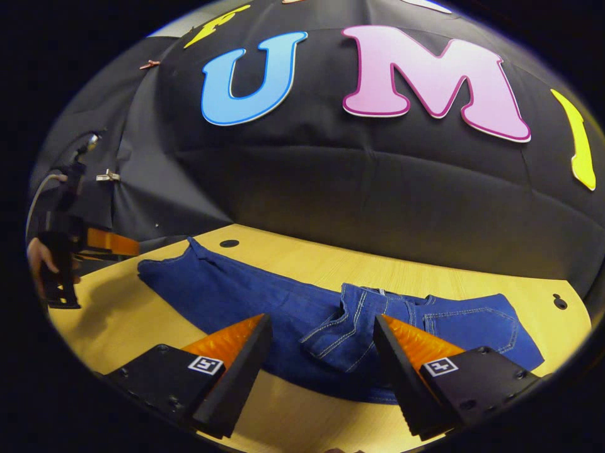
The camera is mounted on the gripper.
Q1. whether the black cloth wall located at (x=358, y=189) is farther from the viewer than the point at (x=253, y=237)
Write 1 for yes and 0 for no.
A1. 0

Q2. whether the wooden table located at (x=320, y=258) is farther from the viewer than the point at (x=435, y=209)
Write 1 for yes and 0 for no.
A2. 1

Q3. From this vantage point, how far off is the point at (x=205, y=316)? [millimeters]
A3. 226 mm

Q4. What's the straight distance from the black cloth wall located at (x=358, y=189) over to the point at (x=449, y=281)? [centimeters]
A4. 27.3 cm

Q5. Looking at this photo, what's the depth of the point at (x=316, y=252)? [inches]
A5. 17.3 in

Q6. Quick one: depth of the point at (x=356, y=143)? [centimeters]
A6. 32.2 cm

